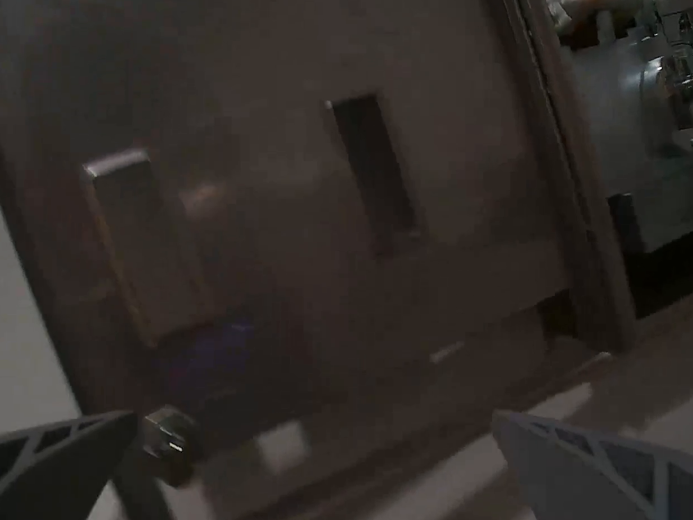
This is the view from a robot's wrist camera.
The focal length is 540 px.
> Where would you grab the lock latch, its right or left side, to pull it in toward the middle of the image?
Right.
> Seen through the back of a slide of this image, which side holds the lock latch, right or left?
Right.
